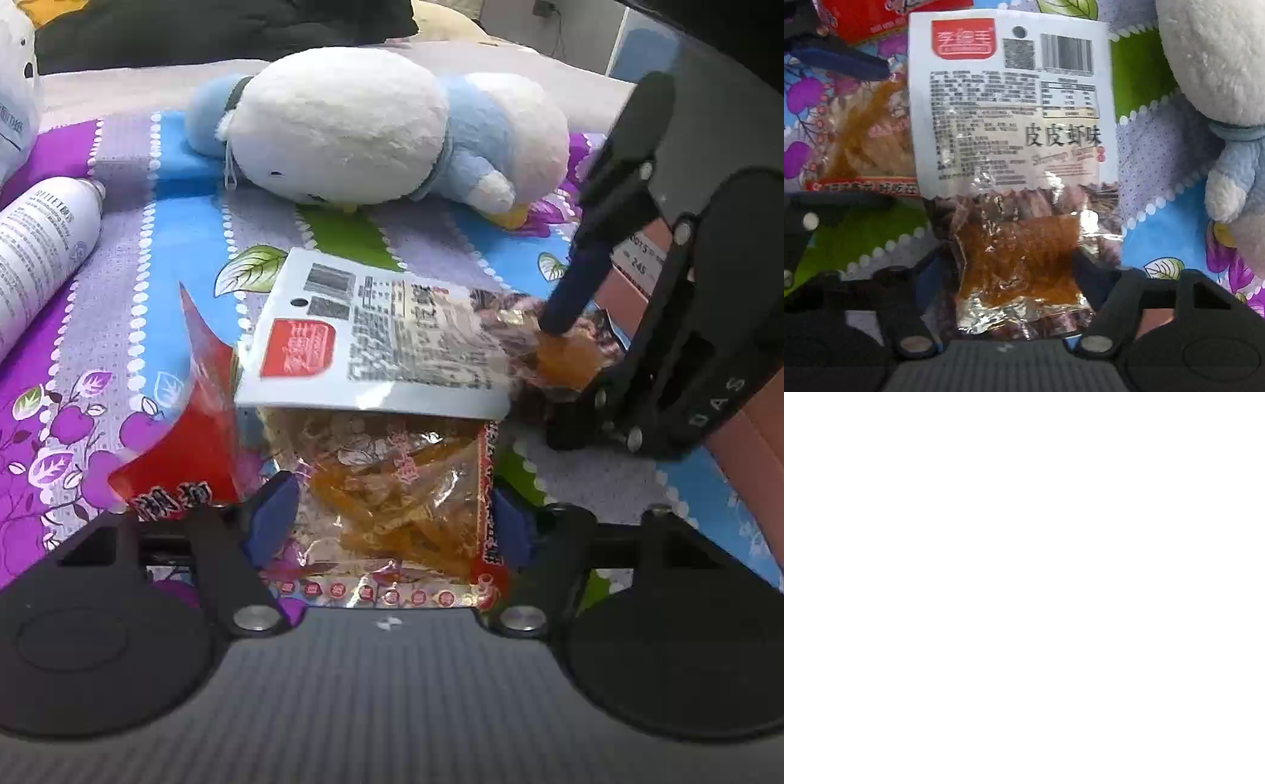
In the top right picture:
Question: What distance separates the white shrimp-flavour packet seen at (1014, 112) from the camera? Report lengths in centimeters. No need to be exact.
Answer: 15

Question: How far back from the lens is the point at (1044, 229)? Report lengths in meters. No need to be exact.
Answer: 0.15

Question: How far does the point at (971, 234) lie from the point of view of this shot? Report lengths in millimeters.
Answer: 144

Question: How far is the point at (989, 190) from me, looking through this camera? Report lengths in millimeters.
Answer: 149

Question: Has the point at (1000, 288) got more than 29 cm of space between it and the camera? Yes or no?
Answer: No.

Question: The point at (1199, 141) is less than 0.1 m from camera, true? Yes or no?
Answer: No.

